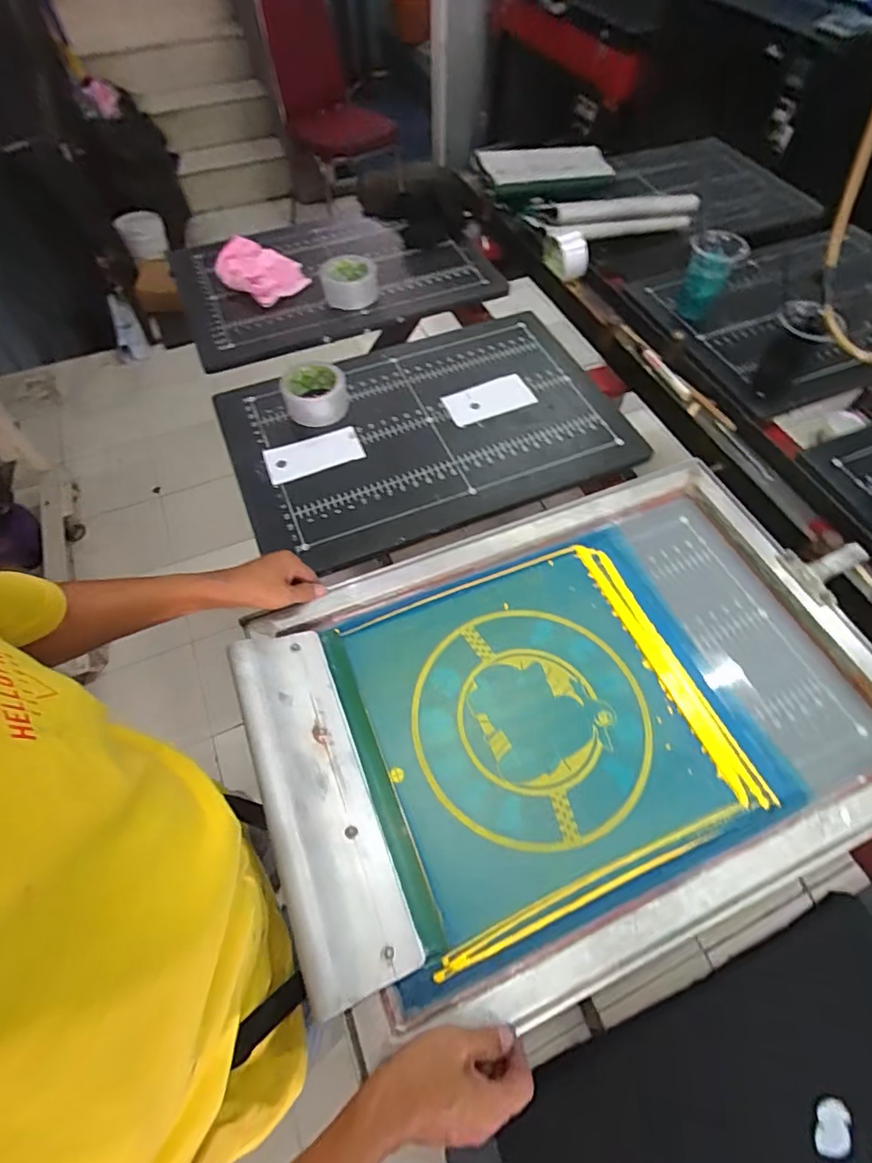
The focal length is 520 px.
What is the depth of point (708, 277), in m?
0.884
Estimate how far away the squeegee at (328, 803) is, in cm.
52.4
